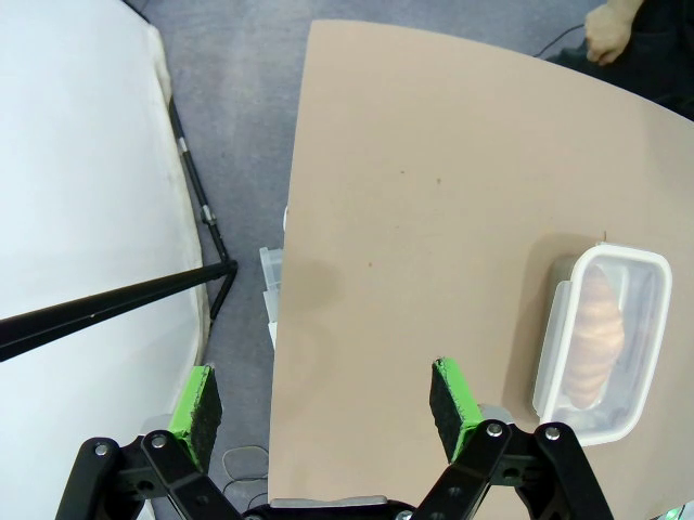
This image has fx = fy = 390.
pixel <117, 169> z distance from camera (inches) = 33.1
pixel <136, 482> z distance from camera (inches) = 3.4
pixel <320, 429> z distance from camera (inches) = 13.8
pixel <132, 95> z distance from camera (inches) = 37.1
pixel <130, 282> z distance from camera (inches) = 32.8
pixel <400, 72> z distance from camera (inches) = 12.7
